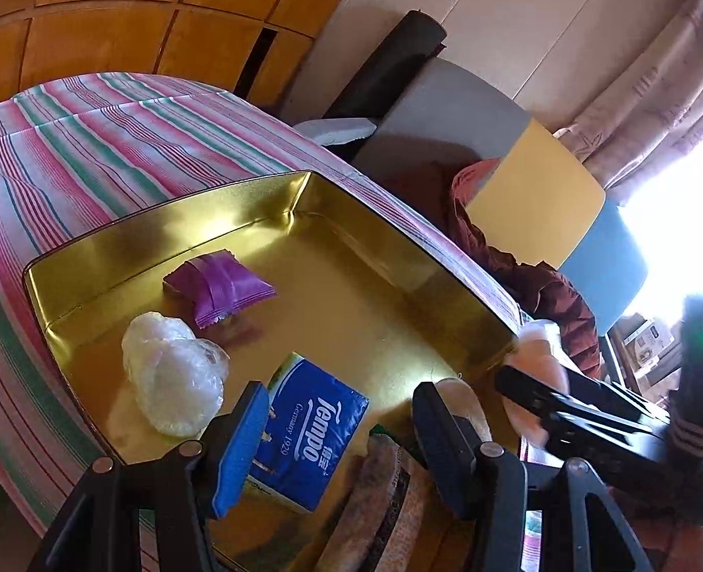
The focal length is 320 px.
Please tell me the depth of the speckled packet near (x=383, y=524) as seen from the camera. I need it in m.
~0.115m
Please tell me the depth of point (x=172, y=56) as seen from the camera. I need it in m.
~0.552m
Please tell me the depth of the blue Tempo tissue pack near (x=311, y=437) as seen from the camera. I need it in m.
~0.134m
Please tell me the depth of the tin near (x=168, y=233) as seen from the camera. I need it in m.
~0.183m
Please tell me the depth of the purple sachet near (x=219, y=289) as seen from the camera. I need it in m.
~0.167m
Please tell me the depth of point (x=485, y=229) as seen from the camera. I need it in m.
~0.925m
